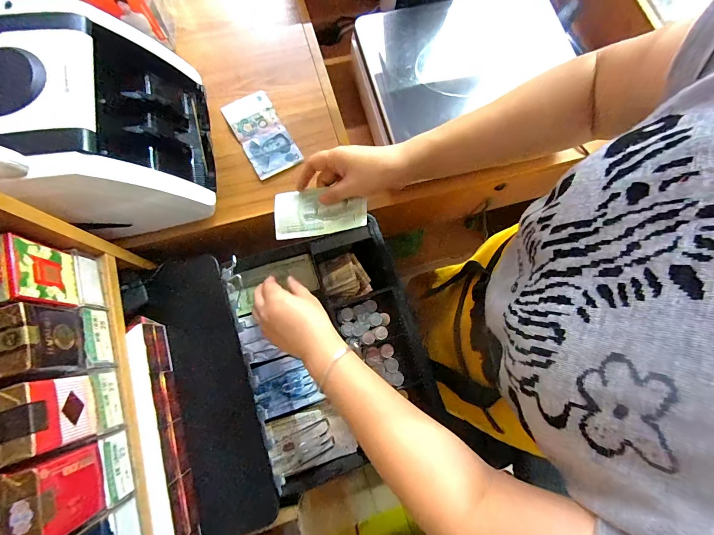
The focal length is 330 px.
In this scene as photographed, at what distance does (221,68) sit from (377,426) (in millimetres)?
552

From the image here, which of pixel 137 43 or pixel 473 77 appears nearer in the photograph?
pixel 137 43

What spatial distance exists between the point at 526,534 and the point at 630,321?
0.537 ft

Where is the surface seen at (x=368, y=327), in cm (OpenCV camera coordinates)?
(1.6, 8.6, 46.6)

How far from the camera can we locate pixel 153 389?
356 millimetres

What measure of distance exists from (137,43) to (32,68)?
0.116 m

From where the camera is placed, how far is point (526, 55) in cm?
56.7

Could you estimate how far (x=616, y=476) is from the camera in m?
0.192

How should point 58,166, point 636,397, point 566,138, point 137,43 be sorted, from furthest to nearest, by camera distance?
point 137,43 → point 566,138 → point 58,166 → point 636,397

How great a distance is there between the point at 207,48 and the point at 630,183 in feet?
1.935

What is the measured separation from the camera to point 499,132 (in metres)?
0.348

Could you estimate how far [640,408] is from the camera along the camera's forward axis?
0.181 metres

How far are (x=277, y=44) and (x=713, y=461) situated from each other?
0.659 meters

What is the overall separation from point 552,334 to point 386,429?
0.169m

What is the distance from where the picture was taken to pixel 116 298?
361 millimetres

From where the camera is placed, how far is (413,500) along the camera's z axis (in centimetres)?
27.5

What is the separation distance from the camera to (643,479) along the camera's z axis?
180 millimetres

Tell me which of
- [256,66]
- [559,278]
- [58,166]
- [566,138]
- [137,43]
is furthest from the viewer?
[256,66]

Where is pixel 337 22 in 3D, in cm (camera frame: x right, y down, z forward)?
(-4.1, -50.4, 67.3)

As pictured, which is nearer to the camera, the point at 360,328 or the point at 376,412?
the point at 376,412

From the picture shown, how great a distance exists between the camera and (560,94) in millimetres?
323

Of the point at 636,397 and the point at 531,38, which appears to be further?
the point at 531,38

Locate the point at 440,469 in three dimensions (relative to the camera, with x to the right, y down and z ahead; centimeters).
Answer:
(7.2, 17.3, 27.9)
